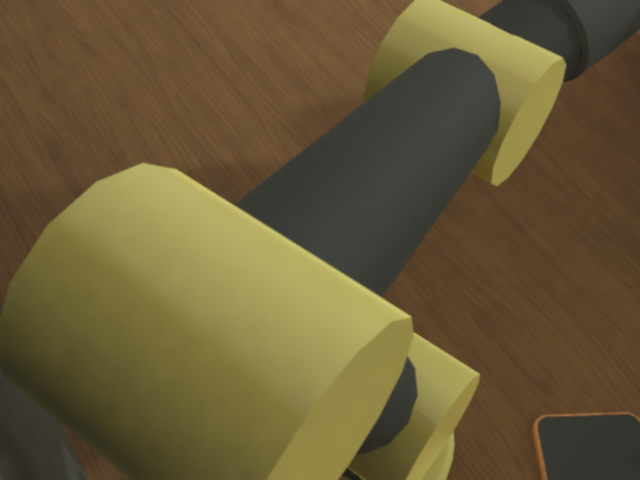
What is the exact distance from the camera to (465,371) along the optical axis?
459 mm

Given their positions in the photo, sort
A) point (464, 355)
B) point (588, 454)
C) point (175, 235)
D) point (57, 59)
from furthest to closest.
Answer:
1. point (57, 59)
2. point (464, 355)
3. point (588, 454)
4. point (175, 235)

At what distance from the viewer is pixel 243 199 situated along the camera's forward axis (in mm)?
292

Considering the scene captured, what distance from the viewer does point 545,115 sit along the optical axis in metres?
0.533

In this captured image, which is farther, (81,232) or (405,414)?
(405,414)

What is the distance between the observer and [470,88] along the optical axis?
0.438m

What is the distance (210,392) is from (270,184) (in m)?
0.109

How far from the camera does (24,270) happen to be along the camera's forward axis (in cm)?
23.3

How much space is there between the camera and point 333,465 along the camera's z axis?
26.0cm

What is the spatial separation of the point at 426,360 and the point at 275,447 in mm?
261

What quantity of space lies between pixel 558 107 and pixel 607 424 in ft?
0.985

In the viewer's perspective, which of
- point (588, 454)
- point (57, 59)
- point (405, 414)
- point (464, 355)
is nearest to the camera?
point (405, 414)

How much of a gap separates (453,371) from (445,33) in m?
0.196

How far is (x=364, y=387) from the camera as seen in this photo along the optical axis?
0.785ft

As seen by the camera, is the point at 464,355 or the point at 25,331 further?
the point at 464,355

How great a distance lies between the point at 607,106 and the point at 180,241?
0.601 m

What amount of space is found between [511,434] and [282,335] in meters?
0.395

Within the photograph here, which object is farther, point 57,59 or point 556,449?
point 57,59

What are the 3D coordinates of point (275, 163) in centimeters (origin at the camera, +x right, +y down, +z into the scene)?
(-3.7, -6.4, 70.3)

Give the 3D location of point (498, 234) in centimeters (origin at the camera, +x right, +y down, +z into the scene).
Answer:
(14.2, -0.4, 66.2)

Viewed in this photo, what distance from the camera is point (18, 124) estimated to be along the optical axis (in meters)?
0.728

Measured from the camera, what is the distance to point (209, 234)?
0.774 feet

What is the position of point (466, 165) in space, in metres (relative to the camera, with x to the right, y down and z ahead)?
(0.072, -0.036, 0.408)
